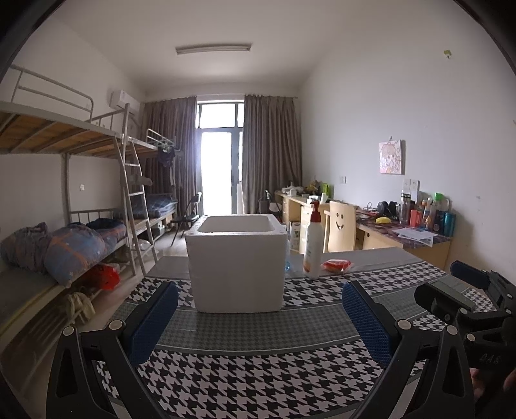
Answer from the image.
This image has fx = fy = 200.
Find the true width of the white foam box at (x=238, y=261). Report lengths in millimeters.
~168 mm.
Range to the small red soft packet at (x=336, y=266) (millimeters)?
~515 mm.
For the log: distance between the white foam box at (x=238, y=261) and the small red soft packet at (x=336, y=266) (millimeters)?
~319 mm.
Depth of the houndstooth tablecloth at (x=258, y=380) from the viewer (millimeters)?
~202 mm.
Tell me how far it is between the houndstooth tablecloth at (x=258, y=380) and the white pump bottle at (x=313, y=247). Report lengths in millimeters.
~343 mm.
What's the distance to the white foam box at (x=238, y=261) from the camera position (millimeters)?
~324 mm.
